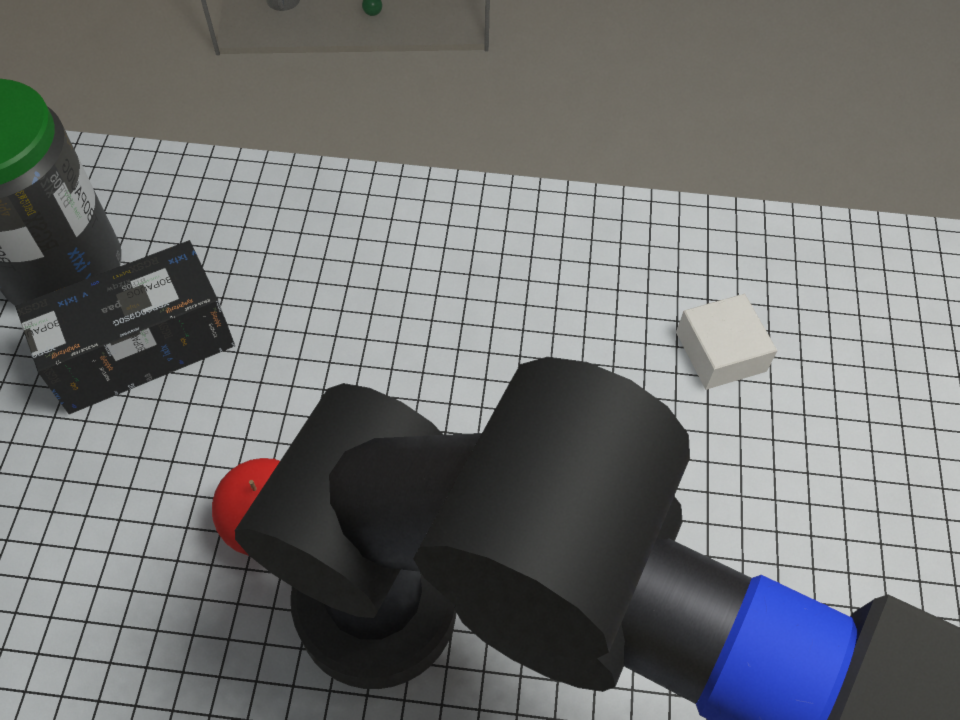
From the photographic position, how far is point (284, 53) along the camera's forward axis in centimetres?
204.6

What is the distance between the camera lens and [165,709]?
0.570 meters

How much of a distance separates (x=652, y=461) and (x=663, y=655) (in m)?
0.099

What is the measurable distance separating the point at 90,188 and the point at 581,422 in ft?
1.543

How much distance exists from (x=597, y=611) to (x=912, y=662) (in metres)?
0.141

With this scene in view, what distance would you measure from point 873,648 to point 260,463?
0.361 meters

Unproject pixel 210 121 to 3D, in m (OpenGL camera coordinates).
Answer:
(-0.530, 0.469, -1.945)

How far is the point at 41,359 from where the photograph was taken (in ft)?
2.038

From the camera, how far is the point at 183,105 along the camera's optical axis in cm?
196.6

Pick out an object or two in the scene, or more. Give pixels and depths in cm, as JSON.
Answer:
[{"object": "box", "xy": [125, 327], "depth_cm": 63.4}]

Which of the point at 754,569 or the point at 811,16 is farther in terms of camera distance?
the point at 811,16

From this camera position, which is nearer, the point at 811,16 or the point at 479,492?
the point at 479,492

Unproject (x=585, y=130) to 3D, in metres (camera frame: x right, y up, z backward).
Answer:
(0.208, 0.452, -1.946)

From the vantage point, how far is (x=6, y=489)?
639 millimetres

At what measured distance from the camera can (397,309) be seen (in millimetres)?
715

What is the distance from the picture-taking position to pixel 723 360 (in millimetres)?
661

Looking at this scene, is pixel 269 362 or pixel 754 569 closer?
pixel 754 569

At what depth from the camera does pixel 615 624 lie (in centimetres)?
32.6
